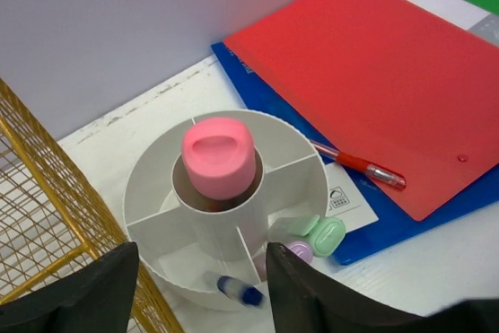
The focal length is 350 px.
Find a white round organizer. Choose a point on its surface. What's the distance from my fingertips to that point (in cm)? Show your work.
Where the fingertips would meet: pixel (200, 251), depth ≈ 14.9 cm
White round organizer: pixel (293, 189), depth ≈ 27.1 cm
Forward = object depth - fingertip depth = 27.1 - 14.9 = 12.2 cm
Right of the fingertips ≈ 6.7 cm
Down from the fingertips ≈ -3.4 cm
Straight-line distance = sqrt(forward^2 + right^2 + down^2) = sqrt(12.2^2 + 6.7^2 + (-3.4)^2) = 14.3 cm
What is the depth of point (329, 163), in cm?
33.9
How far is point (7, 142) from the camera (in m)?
0.390
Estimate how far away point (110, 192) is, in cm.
37.9
